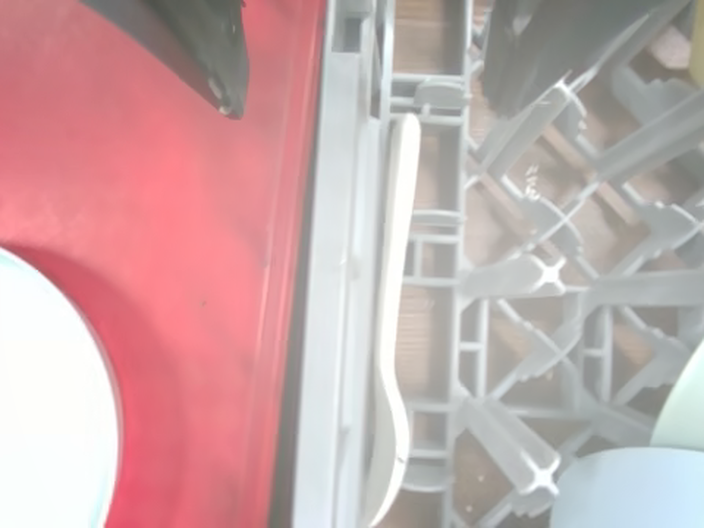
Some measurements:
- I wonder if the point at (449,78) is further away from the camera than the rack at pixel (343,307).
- yes
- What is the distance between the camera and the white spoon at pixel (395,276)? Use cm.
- about 16.5 cm
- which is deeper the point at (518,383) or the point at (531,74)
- the point at (518,383)
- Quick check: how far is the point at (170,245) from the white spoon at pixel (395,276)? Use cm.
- about 11.5 cm
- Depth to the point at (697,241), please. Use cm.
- about 18.6 cm
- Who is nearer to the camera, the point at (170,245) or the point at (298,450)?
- the point at (298,450)
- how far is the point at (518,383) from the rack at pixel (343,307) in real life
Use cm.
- about 12.2 cm
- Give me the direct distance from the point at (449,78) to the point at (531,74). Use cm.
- about 14.5 cm
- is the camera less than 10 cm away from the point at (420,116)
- no
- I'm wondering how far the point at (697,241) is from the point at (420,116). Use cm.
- about 12.4 cm
